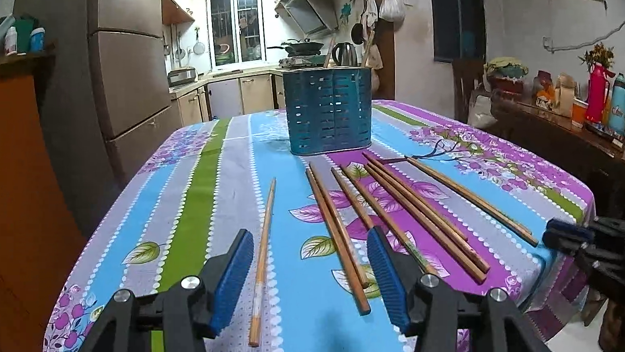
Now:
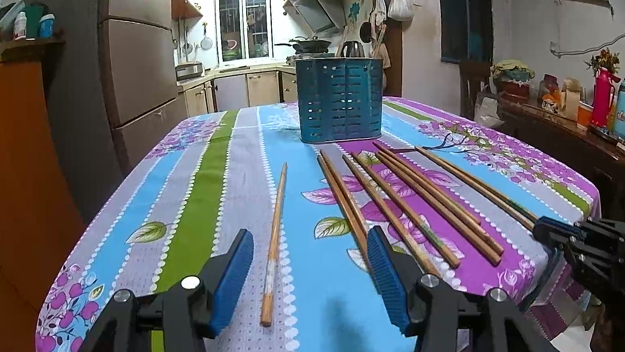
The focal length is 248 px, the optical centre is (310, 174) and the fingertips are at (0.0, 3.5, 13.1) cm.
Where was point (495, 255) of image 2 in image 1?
[480, 273]
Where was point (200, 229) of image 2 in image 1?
[191, 250]
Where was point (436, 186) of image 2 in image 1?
[424, 200]
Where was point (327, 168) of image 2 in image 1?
[316, 182]
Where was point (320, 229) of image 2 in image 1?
[306, 249]
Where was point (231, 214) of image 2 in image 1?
[221, 234]
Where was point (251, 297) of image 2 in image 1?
[240, 318]
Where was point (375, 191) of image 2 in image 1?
[361, 207]
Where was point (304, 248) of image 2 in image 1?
[290, 269]
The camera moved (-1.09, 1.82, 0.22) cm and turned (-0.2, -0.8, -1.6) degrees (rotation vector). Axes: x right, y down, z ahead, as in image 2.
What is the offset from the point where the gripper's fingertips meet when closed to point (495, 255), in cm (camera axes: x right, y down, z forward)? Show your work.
Match in image 1: (480, 273)
Lens distortion: too large to triangulate
Depth by eye ≈ 14.8 cm
Right of the camera ≈ 14.8 cm
Down from the camera ≈ 6.4 cm
From the fingertips = (right, down, depth) - fingertips = (14.8, 6.4, 14.8) - (0.0, 3.5, 13.1) = (14.8, 2.9, 1.7) cm
If I closed now, would that point be between the fingertips? no
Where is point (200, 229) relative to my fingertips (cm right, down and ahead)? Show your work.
Match in image 1: (191, 250)
Lens distortion: too large to triangulate
Depth by eye ≈ 21.6 cm
Right of the camera ≈ -10.5 cm
Down from the camera ≈ 5.3 cm
From the fingertips = (right, down, depth) - fingertips = (-10.5, 5.3, 21.6) - (0.0, 3.5, 13.1) = (-10.5, 1.8, 8.5) cm
If I closed now, would that point be between the fingertips? no
